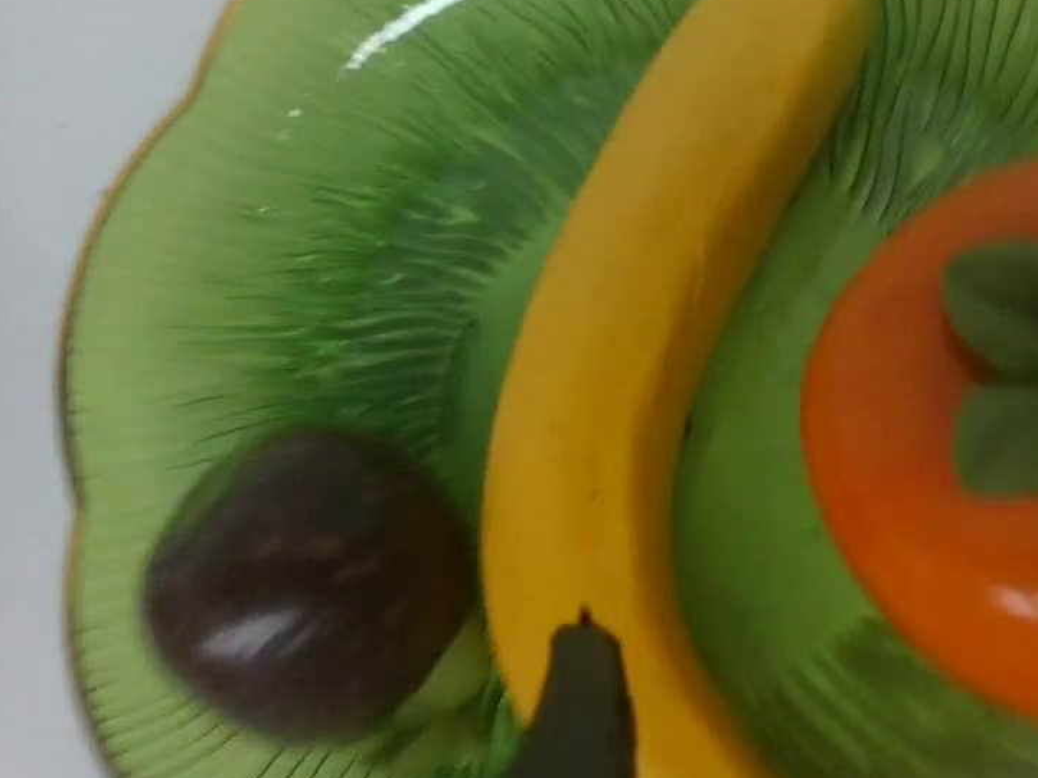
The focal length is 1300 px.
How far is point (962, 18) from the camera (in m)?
0.24
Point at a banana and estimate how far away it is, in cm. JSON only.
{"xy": [751, 74], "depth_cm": 23.1}
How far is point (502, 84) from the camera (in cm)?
28.8
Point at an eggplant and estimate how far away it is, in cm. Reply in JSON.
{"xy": [310, 602], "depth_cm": 23.5}
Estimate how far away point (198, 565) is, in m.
0.24
